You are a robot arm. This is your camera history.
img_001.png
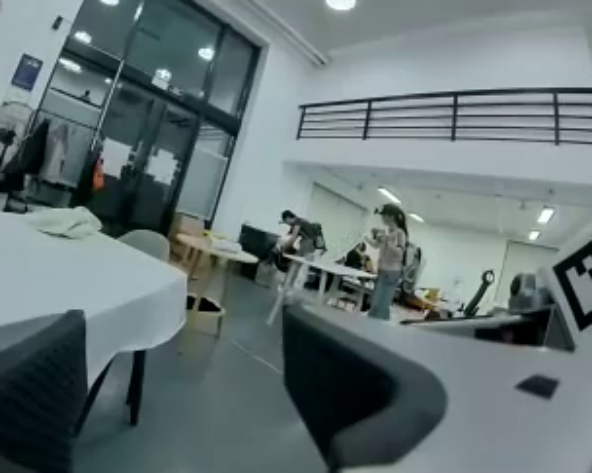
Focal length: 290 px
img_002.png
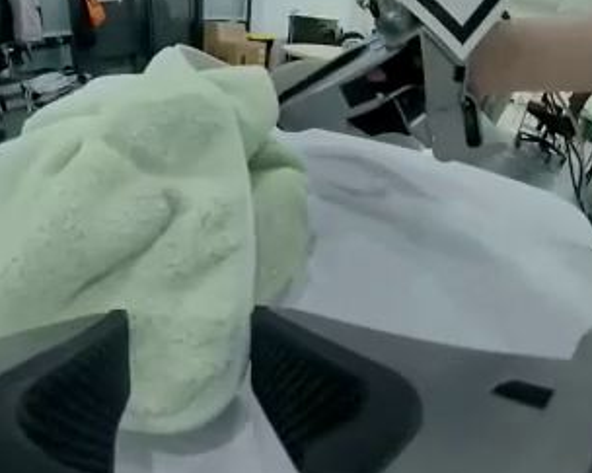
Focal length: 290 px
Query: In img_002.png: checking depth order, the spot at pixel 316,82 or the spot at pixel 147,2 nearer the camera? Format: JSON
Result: {"value": "spot at pixel 316,82"}
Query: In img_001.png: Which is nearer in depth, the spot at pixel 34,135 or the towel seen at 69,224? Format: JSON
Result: {"value": "towel seen at 69,224"}
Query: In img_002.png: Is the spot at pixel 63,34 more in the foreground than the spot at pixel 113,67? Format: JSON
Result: {"value": true}
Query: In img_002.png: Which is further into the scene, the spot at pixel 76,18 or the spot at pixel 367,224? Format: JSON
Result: {"value": "spot at pixel 76,18"}
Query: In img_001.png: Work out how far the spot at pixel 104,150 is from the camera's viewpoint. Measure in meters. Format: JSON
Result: {"value_m": 3.45}
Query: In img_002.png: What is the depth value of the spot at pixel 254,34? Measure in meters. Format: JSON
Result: {"value_m": 3.39}
